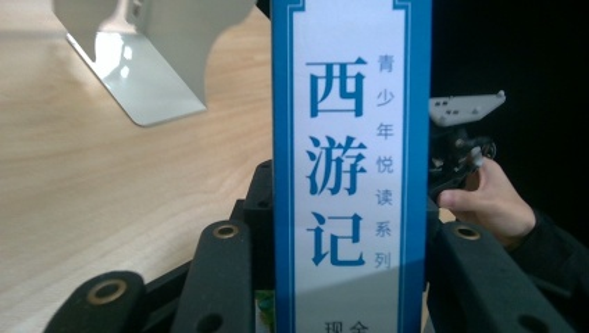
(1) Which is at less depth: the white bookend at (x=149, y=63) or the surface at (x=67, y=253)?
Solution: It's the surface at (x=67, y=253).
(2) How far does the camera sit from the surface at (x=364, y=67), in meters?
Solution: Its depth is about 0.065 meters.
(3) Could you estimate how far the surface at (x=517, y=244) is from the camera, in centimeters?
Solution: Depth: 29.3 centimeters.
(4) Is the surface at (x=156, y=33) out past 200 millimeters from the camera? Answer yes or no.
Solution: Yes.
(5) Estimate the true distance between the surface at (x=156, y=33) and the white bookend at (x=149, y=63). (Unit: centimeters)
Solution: It comes to 4.0 centimeters.
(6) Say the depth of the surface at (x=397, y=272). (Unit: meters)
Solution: Roughly 0.069 meters from the viewpoint.
